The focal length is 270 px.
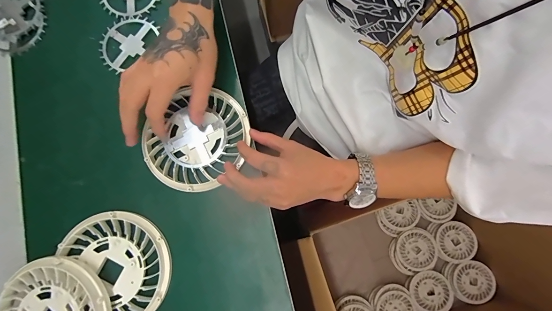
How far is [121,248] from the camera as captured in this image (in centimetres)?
32.0

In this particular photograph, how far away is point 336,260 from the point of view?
102.5 centimetres

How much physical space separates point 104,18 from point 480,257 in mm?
1299

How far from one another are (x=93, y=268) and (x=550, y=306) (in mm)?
1118

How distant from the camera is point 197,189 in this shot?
331 mm

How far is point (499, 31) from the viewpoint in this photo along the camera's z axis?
0.191m

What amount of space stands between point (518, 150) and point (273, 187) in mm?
225

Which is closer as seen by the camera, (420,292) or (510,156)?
(510,156)

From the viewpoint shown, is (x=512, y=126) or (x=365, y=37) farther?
(x=365, y=37)

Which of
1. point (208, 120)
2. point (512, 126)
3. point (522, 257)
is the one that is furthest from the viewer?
point (522, 257)

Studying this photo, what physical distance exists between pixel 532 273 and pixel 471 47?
1.025 metres

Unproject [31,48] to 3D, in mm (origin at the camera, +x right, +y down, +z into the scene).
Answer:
(-342, -149, 380)

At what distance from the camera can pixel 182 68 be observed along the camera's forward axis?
0.927 feet

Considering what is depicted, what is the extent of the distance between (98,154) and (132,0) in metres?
0.223

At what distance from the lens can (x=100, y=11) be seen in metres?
0.384

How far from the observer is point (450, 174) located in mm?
336

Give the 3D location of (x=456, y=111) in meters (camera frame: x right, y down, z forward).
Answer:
(0.185, -0.045, 0.280)

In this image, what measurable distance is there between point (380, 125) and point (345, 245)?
2.458ft

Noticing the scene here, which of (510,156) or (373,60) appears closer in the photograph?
(510,156)

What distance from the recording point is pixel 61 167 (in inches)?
13.78

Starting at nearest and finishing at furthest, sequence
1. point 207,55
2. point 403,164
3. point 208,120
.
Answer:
point 207,55
point 208,120
point 403,164

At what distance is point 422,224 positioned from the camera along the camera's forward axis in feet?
3.386

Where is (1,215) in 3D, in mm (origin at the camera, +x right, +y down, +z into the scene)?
(-344, 75, 341)
